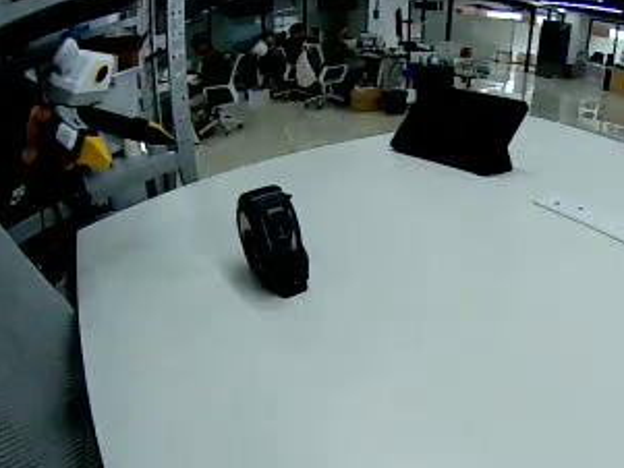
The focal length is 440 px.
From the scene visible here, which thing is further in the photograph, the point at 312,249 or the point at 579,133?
the point at 579,133

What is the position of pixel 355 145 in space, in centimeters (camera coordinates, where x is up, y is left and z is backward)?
(17.6, -7.9, -86.9)

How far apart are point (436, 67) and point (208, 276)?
190.43 inches

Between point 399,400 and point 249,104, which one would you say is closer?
point 399,400

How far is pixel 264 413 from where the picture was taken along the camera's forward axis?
0.924 ft

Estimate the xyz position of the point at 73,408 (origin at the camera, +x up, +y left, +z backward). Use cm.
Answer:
(-13.5, 22.7, -33.7)

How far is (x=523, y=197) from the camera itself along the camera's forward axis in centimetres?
57.8

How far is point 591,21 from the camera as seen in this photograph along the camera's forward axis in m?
5.019

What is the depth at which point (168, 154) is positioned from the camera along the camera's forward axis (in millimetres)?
1210

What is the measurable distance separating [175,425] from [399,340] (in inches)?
7.17

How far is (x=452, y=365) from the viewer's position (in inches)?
11.67

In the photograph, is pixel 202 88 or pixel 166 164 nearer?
pixel 166 164

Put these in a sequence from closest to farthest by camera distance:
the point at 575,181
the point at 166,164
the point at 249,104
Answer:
1. the point at 575,181
2. the point at 166,164
3. the point at 249,104

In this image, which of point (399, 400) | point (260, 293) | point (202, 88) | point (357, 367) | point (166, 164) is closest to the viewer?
point (399, 400)

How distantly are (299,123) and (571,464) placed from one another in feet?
15.382

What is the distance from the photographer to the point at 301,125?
4.564 meters

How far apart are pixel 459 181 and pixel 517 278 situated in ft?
0.935

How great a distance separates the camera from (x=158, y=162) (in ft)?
3.890

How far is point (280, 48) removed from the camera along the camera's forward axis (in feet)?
18.989

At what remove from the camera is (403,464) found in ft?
0.747

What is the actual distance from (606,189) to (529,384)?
0.509 m

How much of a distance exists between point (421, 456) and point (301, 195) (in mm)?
453

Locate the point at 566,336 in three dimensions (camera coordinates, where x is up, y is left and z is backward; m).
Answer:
(-0.079, -0.206, -0.307)
